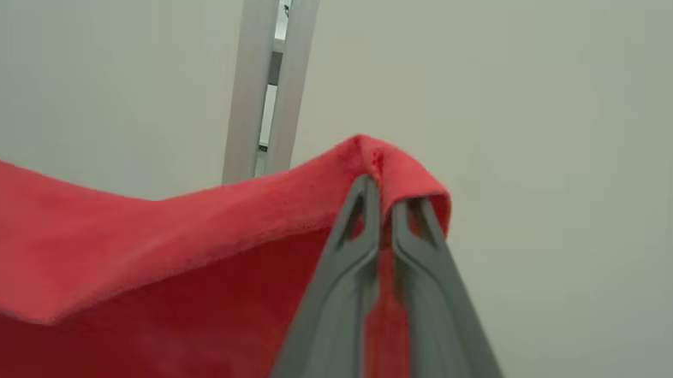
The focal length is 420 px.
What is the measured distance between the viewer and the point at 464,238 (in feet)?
1.820

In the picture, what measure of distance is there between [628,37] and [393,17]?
0.927 ft

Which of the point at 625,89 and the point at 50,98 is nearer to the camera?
the point at 625,89

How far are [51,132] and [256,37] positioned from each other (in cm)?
30.4

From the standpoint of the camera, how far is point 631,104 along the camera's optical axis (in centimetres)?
48.4

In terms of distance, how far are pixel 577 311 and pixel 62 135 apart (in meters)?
0.732

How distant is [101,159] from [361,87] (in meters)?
0.358

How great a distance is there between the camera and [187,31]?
52.0cm

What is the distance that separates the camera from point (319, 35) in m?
0.505

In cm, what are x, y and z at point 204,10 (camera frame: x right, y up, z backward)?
(-16.2, 21.9, -51.1)

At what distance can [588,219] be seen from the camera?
1.747 feet

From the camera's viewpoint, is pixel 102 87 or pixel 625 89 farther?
pixel 102 87

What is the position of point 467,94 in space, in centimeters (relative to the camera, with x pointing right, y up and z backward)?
(16.1, 11.7, -50.4)

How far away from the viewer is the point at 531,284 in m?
0.564

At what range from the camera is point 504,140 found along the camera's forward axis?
515 mm

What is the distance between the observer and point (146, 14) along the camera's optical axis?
0.519m

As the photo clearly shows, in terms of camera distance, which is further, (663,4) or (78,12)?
(78,12)
